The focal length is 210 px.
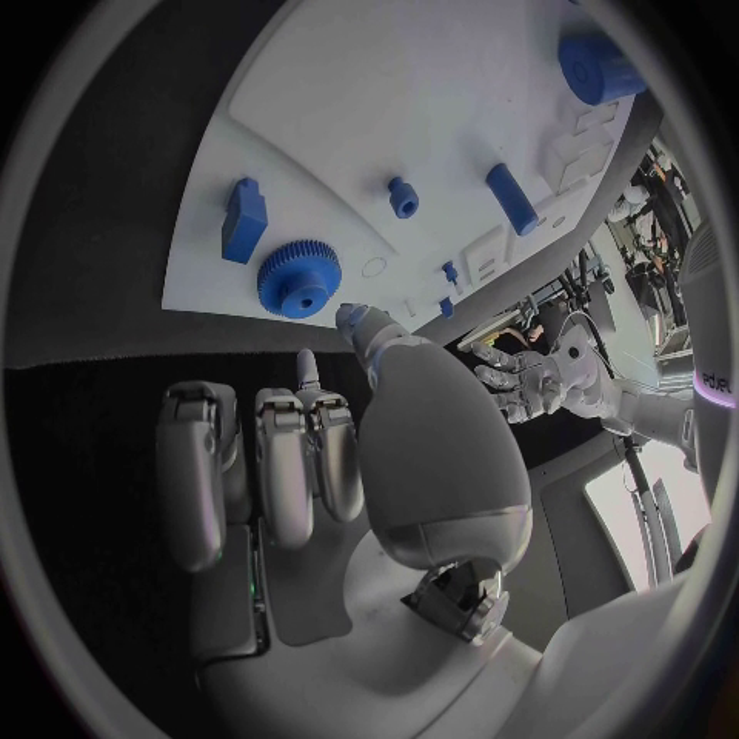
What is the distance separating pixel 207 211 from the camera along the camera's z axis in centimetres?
6.9

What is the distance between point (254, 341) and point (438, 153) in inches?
7.90

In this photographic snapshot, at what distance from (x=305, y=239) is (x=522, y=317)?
6.022 ft

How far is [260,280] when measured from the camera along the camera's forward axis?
4.65 inches

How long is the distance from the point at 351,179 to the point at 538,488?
115.06 inches

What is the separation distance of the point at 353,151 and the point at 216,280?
0.099m

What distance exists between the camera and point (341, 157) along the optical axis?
0.067 metres

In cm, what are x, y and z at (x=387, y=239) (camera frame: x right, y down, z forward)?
(1.5, -6.7, 12.3)

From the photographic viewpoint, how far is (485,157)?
0.269ft

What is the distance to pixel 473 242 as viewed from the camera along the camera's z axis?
0.185 metres

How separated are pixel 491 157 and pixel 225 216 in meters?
0.147

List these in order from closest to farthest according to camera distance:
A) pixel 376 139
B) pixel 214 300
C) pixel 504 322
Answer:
pixel 376 139, pixel 214 300, pixel 504 322

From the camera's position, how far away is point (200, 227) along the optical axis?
73 millimetres

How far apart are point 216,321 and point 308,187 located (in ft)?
0.382

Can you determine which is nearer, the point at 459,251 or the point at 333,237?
the point at 333,237

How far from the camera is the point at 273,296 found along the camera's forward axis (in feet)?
0.425

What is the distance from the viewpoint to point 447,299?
30.3 centimetres

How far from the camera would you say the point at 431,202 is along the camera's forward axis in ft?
0.349

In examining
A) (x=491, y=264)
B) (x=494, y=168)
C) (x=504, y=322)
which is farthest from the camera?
(x=504, y=322)

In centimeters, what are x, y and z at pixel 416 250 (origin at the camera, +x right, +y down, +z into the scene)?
(4.0, -7.3, 14.7)

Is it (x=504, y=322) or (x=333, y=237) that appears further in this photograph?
(x=504, y=322)

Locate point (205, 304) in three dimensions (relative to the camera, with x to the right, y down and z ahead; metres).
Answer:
(-0.109, -0.036, 0.114)
